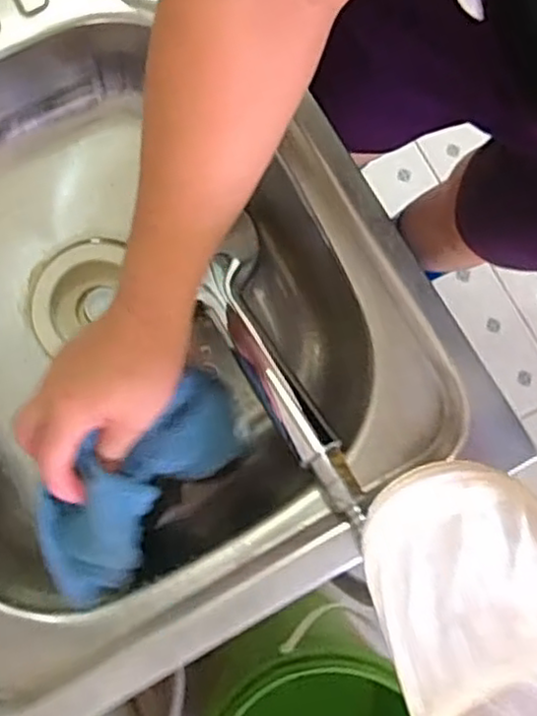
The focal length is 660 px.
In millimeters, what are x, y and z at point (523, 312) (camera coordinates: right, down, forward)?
(407, -97, 1214)

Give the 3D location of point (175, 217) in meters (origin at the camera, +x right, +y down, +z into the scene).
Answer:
(-0.050, -0.077, 0.350)

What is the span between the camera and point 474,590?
30.2 centimetres

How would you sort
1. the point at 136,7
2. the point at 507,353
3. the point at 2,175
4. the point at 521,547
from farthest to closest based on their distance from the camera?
the point at 507,353
the point at 2,175
the point at 136,7
the point at 521,547

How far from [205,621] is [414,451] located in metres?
0.159

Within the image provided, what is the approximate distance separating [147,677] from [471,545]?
21.4 cm

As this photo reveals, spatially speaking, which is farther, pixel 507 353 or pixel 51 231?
pixel 507 353

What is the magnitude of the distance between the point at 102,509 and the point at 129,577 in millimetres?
43

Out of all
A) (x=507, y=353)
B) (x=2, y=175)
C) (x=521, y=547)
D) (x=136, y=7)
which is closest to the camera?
(x=521, y=547)

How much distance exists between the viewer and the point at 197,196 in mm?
345

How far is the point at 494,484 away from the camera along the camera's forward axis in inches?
13.37

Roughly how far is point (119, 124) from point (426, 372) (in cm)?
29.6

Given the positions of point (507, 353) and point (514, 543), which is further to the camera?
point (507, 353)

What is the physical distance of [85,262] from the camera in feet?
1.769

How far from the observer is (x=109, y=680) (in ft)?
1.401

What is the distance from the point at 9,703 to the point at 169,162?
1.044ft

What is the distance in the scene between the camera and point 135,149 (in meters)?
0.527

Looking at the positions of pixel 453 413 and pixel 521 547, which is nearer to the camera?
pixel 521 547

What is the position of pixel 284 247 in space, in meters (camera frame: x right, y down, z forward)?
(0.011, -0.090, 0.526)

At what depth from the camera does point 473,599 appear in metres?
0.300

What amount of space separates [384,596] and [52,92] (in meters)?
0.406

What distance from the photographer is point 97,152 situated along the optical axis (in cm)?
51.9

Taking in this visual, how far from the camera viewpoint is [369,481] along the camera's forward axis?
458 mm
